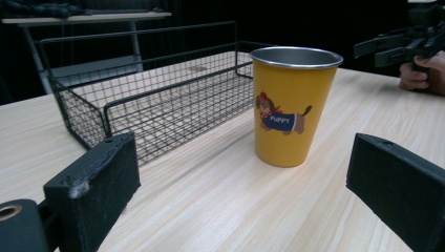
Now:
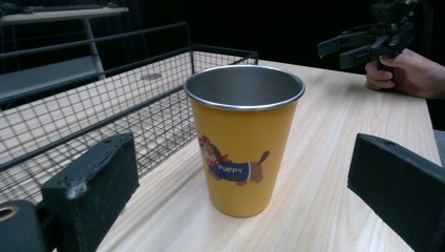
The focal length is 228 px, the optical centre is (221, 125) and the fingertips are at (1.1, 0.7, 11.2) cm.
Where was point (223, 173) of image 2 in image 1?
[273, 124]
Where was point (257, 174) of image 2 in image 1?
[300, 125]
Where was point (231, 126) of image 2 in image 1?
[286, 81]
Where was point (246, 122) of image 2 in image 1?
[296, 78]
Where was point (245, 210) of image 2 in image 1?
[285, 161]
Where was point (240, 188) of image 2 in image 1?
[285, 138]
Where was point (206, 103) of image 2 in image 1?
[266, 62]
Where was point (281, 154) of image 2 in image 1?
[320, 113]
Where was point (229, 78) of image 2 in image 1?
[283, 53]
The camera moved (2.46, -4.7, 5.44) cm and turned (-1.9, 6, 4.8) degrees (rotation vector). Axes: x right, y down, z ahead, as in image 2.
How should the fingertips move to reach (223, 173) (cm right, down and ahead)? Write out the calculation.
Match in image 1: (273, 124)
Lens distortion: small
Without the rotation = (273, 124) rotated by (1.9, -6, -4.8) degrees = (248, 113)
Shift in y = 113 - 173 = -60 px
Pixels from centre = 113 - 125 = -12 px
Depth = (focal length * move down - pixels from centre * move ahead) / shift = (228 * (-4.7) - (-12) * 5.44) / (-60) = (-1071.6 - (-65.28)) / (-60) = -1006.32 / (-60) = 16.8 cm
Right of the camera = (x - centre x) * depth / focal length = (223 - 221) * 16.8 / 228 = 0.1 cm
Down from the camera = (y - centre y) * depth / focal length = (173 - 125) * 16.8 / 228 = 3.5 cm
From the fingertips = (right, down, depth) - fingertips = (0.1, 3.5, 16.8) - (1.1, 0.7, 11.2) = (-1.0, 2.8, 5.6) cm
Between the fingers? no
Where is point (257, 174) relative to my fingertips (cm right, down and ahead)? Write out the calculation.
Match in image 1: (300, 125)
Lens distortion: small
Without the rotation = (300, 125) rotated by (1.9, -6, -4.8) degrees = (274, 112)
Shift in y = 112 - 174 = -62 px
Pixels from centre = 112 - 125 = -13 px
Depth = (focal length * move down - pixels from centre * move ahead) / shift = (228 * (-4.7) - (-13) * 5.44) / (-62) = (-1071.6 - (-70.72)) / (-62) = -1000.88 / (-62) = 16.1 cm
Right of the camera = (x - centre x) * depth / focal length = (257 - 221) * 16.1 / 228 = 2.5 cm
Down from the camera = (y - centre y) * depth / focal length = (174 - 125) * 16.1 / 228 = 3.5 cm
From the fingertips = (right, down, depth) - fingertips = (2.5, 3.5, 16.1) - (1.1, 0.7, 11.2) = (1.4, 2.8, 4.9) cm
Between the fingers? no
